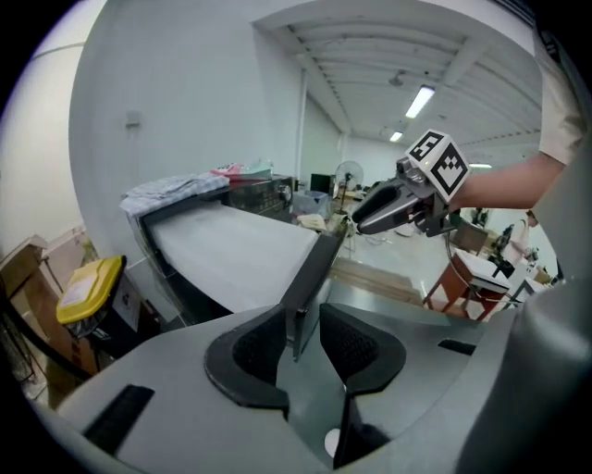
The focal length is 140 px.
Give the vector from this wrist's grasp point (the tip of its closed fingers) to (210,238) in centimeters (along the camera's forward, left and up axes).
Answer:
(6.2, 13.0, 5.1)

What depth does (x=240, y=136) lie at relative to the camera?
1041 millimetres

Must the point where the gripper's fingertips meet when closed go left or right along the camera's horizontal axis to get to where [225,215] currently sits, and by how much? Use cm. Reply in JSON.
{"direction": "left", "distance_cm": 14.4}

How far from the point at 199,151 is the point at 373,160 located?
197.18 inches

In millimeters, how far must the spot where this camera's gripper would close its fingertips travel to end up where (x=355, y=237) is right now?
2794

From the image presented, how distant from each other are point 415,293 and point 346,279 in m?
0.85

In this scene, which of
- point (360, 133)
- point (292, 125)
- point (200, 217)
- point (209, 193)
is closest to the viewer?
point (200, 217)

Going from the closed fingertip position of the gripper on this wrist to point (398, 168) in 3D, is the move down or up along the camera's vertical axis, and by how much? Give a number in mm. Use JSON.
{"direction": "up", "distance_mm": 175}

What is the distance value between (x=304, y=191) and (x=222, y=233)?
2.12m

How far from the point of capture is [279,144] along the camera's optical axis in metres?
1.58

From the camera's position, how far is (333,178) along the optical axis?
8.491ft

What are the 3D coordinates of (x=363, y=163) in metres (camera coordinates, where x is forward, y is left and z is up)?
(4.266, -2.178, 2.532)

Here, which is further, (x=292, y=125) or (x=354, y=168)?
(x=354, y=168)

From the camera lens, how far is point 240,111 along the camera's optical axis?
92.5 centimetres

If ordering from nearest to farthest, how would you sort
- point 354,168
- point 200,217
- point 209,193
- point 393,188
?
point 393,188 → point 200,217 → point 209,193 → point 354,168

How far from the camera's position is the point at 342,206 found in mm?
4138

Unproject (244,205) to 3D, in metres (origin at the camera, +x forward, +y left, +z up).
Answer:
(0.379, 0.157, 0.091)

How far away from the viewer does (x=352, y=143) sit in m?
4.24

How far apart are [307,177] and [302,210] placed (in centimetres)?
124.3

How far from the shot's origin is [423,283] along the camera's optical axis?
5.087 ft

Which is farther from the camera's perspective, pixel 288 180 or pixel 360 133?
pixel 360 133

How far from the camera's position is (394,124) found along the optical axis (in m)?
2.83

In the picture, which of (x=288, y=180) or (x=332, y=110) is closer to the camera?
(x=288, y=180)

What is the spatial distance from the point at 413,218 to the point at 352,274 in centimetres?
158.0

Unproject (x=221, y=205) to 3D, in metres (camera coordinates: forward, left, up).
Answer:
(0.305, 0.187, 0.076)

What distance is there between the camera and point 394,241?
2659 millimetres

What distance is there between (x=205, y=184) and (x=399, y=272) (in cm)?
235.6
